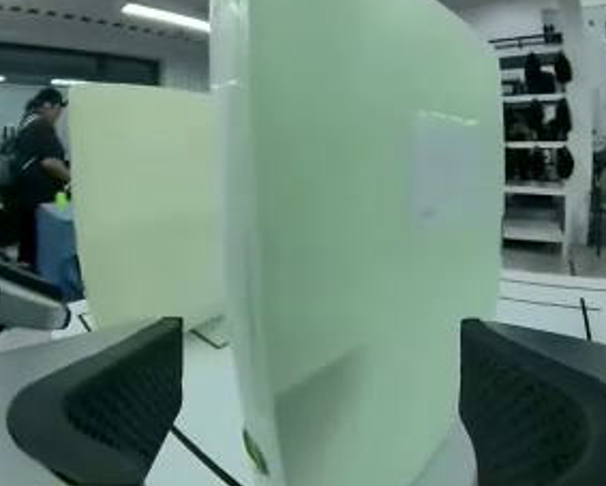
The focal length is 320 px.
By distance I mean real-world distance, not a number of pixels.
- the spot at (534, 78) to the spot at (577, 41) straight line: 0.82 metres
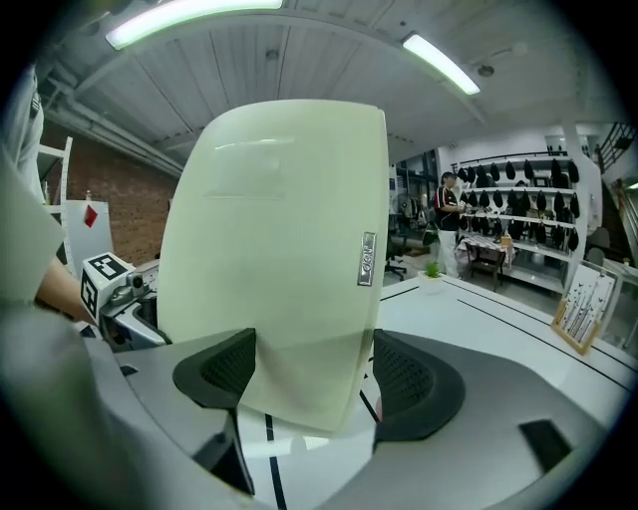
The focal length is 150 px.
- the spot at (382, 311) to the spot at (397, 143) straight line: 4.41 metres
